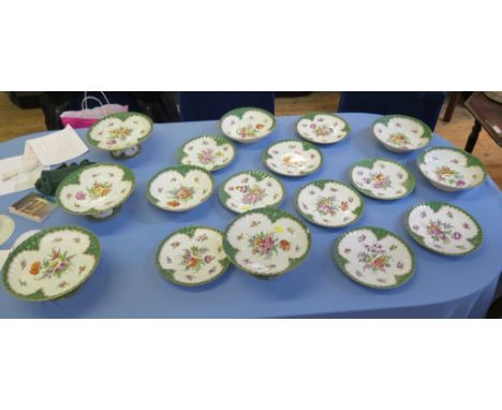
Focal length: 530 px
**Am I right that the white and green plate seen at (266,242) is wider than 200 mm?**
yep

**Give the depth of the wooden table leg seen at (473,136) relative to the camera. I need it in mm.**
2368 mm, roughly.

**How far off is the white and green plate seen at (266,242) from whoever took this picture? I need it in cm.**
Depth: 156.4 cm.

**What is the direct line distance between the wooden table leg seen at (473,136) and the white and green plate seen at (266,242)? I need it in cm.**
~130.7 cm

